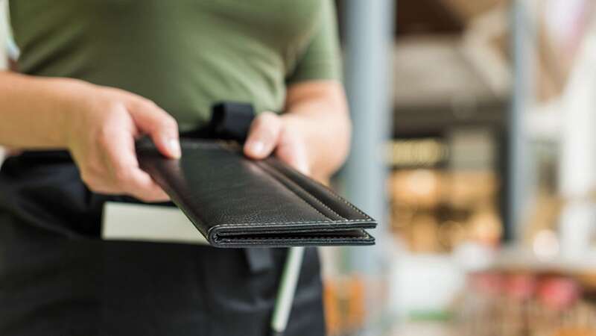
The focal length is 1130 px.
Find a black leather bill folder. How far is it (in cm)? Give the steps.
Position in the image: (252, 199)
Edge pixels: (138, 159), (373, 237)
Apparent size = √((373 - 138)² + (237 - 159)²) = 248 px
Actual size ≈ 21.2 cm
Depth = focal length × actual size / apparent size = 1130 × 21.2 / 248 = 96.6 cm
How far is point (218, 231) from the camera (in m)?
0.905
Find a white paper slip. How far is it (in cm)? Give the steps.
Position in the image: (148, 224)
Edge pixels: (103, 218), (204, 237)
Apparent size = √((204 - 103)² + (237 - 218)²) = 103 px
Actual size ≈ 9.8 cm
Depth = focal length × actual size / apparent size = 1130 × 9.8 / 103 = 107.5 cm
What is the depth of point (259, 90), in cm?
118.5
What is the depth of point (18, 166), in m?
1.106
